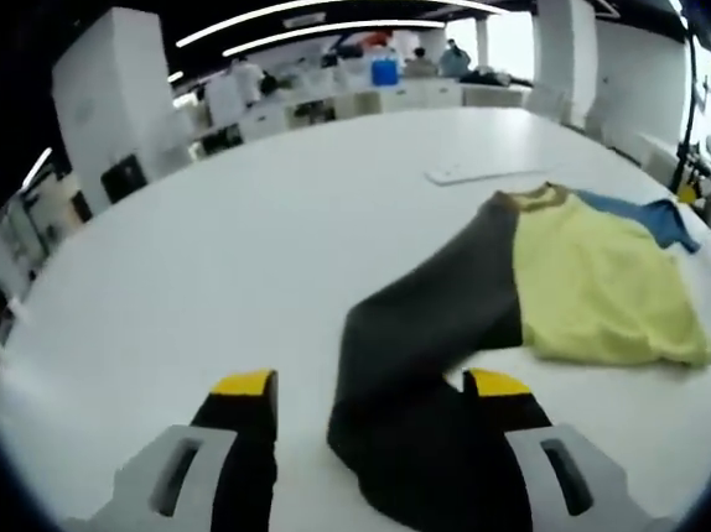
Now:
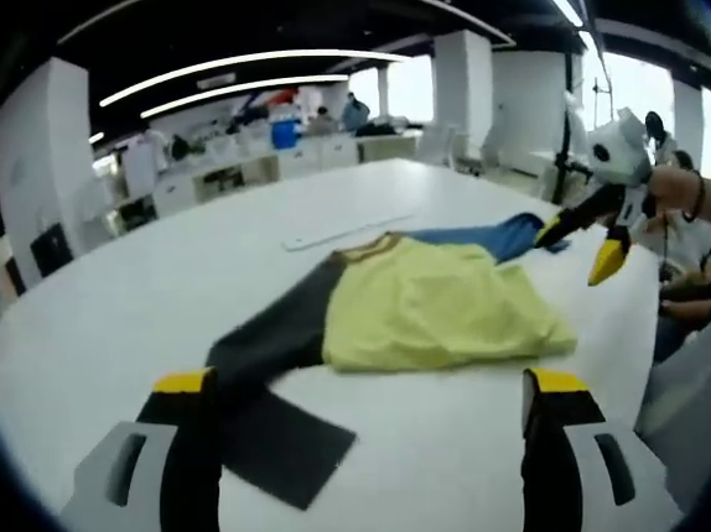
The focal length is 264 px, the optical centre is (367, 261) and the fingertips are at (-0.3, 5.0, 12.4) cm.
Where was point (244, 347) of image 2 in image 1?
[406, 310]
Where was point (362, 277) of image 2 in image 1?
[541, 233]
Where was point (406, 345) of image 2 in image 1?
[614, 332]
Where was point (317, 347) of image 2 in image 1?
[514, 320]
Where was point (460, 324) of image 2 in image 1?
[645, 314]
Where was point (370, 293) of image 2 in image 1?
[556, 257]
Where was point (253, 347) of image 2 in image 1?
[420, 311]
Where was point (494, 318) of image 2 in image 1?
[678, 313]
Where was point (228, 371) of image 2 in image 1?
[391, 343]
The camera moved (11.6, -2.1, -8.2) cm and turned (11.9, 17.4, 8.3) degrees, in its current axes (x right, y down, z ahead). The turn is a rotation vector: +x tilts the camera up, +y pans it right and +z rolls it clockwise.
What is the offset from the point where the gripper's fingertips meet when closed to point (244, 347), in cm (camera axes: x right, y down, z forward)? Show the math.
Same point in image 1: (406, 310)
Lens distortion: too large to triangulate
Depth: about 24.9 cm
Right of the camera: about -13.0 cm
Down from the camera: about 9.1 cm
From the fingertips = (right, down, depth) - fingertips = (-13.0, 9.1, 24.9) - (-0.3, 5.0, 12.4) = (-12.7, 4.1, 12.5) cm
Would closing now pinch that exact spot? no
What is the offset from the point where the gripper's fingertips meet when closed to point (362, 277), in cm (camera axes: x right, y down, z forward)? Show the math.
Same point in image 1: (541, 233)
Lens distortion: too large to triangulate
Depth: about 37.9 cm
Right of the camera = (x - centre x) * depth / focal length = (362 - 367) * 37.9 / 264 = -0.7 cm
Down from the camera = (y - centre y) * depth / focal length = (277 - 261) * 37.9 / 264 = 2.3 cm
From the fingertips = (right, down, depth) - fingertips = (-0.7, 2.3, 37.9) - (-0.3, 5.0, 12.4) = (-0.4, -2.7, 25.5) cm
Would closing now pinch that exact spot? no
